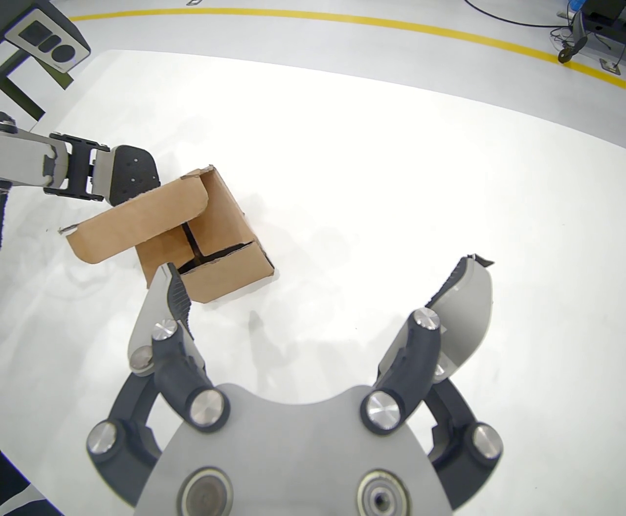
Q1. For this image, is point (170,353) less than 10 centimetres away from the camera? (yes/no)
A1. yes

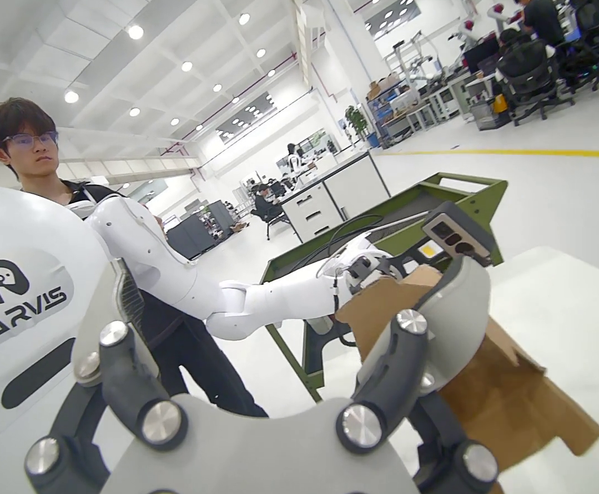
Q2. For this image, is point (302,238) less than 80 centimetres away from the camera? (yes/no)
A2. no

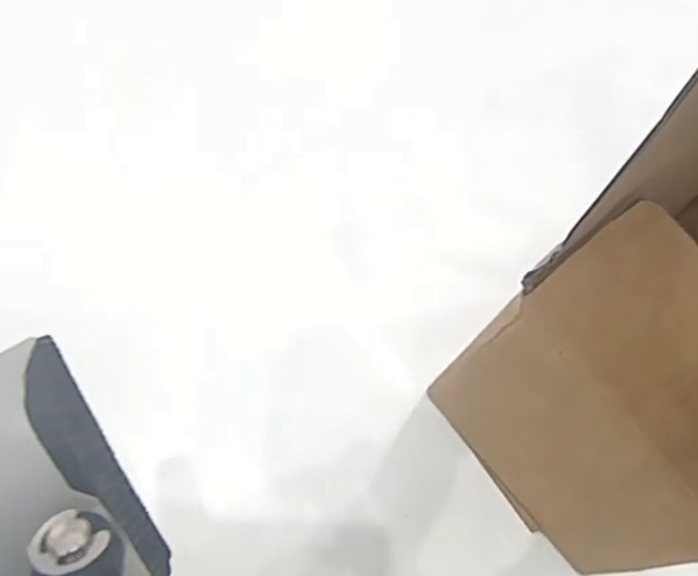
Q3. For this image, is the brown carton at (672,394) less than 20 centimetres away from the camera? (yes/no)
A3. yes

